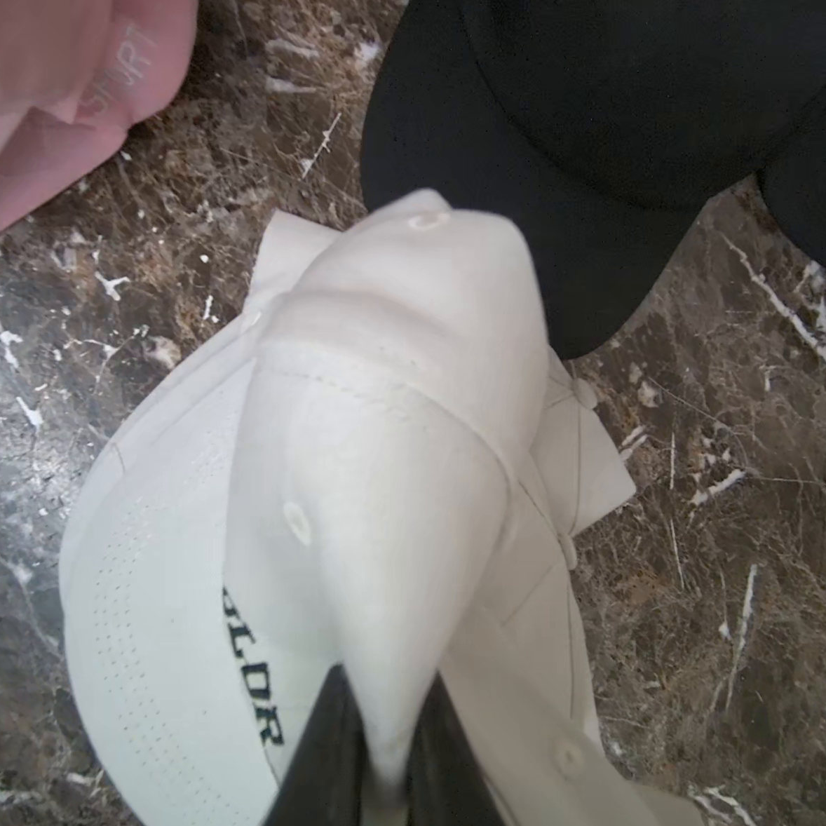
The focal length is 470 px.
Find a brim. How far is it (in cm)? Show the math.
Pixel: (442, 141)
Edges: (378, 75), (643, 298)
Size in the image = sqrt((643 - 378)^2 + (298 - 75)^2) = 346 px
Actual size: about 17.1 cm
Depth = focal length * actual size / size in the image = 470 * 17.1 / 346 = 23.2 cm
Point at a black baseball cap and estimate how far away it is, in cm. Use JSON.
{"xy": [578, 118], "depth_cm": 19.4}
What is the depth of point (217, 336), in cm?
20.2
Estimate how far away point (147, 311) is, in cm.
21.2
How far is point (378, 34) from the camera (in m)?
0.227
